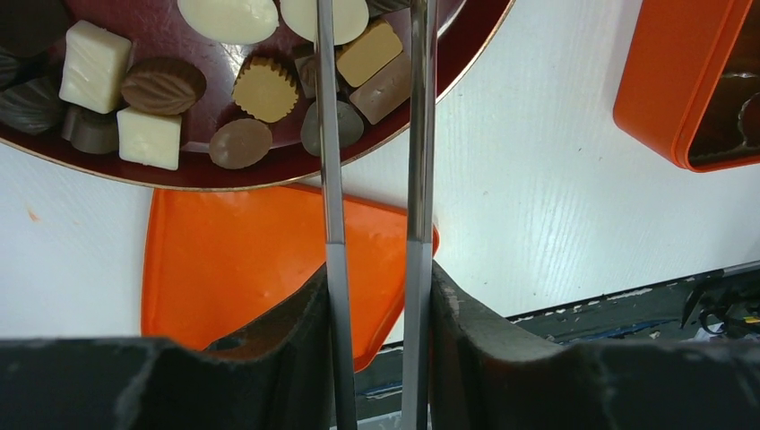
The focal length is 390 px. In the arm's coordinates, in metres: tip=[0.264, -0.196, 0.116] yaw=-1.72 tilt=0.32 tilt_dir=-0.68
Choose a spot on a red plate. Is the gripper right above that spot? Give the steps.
Red plate: at (143, 20)
Going straight down, the gripper lands at: (381, 264)
Gap right in the picture ≈ -0.093 m
Gap up in the picture ≈ 0.075 m
Picture right, in the arm's axes = (cos(yaw), sin(yaw)) = (cos(-1.72), sin(-1.72)) = (-0.149, -0.989)
Picture up, in the arm's axes = (-sin(yaw), cos(yaw)) = (0.989, -0.149)
Move = gap right × picture right + gap up × picture up = -0.093 × (-0.149, -0.989) + 0.075 × (0.989, -0.149) = (0.088, 0.081) m
New position = tip + move = (0.264, -0.196) + (0.088, 0.081) = (0.352, -0.115) m
Length of the move = √(0.088² + 0.081²) = 0.120 m
Lined up (within 0.02 m)? 0.120 ≥ 0.02, so no
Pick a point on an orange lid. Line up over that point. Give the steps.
Orange lid: at (236, 242)
Going straight down, the gripper lands at: (381, 264)
Gap right in the picture ≈ -0.081 m
Gap up in the picture ≈ -0.060 m, after correcting for the viewing angle (in raw pixels, the point is above the landing spot)
Picture right, in the arm's axes = (cos(yaw), sin(yaw)) = (cos(-1.72), sin(-1.72)) = (-0.149, -0.989)
Picture up, in the arm's axes = (-sin(yaw), cos(yaw)) = (0.989, -0.149)
Move = gap right × picture right + gap up × picture up = -0.081 × (-0.149, -0.989) + (-0.060) × (0.989, -0.149) = (-0.047, 0.089) m
New position = tip + move = (0.264, -0.196) + (-0.047, 0.089) = (0.217, -0.107) m
Length of the move = √((-0.047)² + 0.089²) = 0.101 m
Lined up before moving (within 0.02 m)? 0.101 ≥ 0.02, so no
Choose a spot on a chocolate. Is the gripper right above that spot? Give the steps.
Chocolate: at (165, 82)
Going straight down, the gripper lands at: (381, 264)
Gap right in the picture ≈ -0.087 m
Gap up in the picture ≈ 0.050 m
Picture right, in the arm's axes = (cos(yaw), sin(yaw)) = (cos(-1.72), sin(-1.72)) = (-0.149, -0.989)
Picture up, in the arm's axes = (-sin(yaw), cos(yaw)) = (0.989, -0.149)
Move = gap right × picture right + gap up × picture up = -0.087 × (-0.149, -0.989) + 0.050 × (0.989, -0.149) = (0.062, 0.079) m
New position = tip + move = (0.264, -0.196) + (0.062, 0.079) = (0.326, -0.117) m
Length of the move = √(0.062² + 0.079²) = 0.100 m
Lined up (within 0.02 m)? 0.100 ≥ 0.02, so no
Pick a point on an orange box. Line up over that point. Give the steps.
Orange box: at (687, 107)
Going straight down, the gripper lands at: (381, 264)
Gap right in the picture ≈ 0.168 m
Gap up in the picture ≈ 0.034 m
Picture right, in the arm's axes = (cos(yaw), sin(yaw)) = (cos(-1.72), sin(-1.72)) = (-0.149, -0.989)
Picture up, in the arm's axes = (-sin(yaw), cos(yaw)) = (0.989, -0.149)
Move = gap right × picture right + gap up × picture up = 0.168 × (-0.149, -0.989) + 0.034 × (0.989, -0.149) = (0.009, -0.171) m
New position = tip + move = (0.264, -0.196) + (0.009, -0.171) = (0.273, -0.367) m
Length of the move = √(0.009² + (-0.171)²) = 0.171 m
Lined up before moving (within 0.02 m)? 0.171 ≥ 0.02, so no
